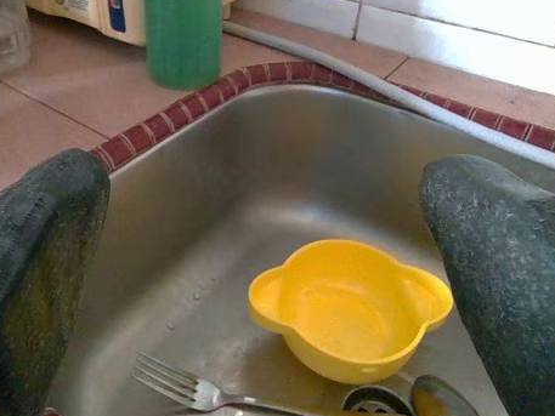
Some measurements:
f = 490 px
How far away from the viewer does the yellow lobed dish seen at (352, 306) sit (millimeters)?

378mm.

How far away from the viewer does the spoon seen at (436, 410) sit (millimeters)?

327mm.

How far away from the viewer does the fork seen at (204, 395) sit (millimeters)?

339mm.

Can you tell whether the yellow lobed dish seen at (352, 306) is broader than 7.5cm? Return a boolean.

True

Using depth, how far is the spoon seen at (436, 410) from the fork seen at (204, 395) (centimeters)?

15.7cm.

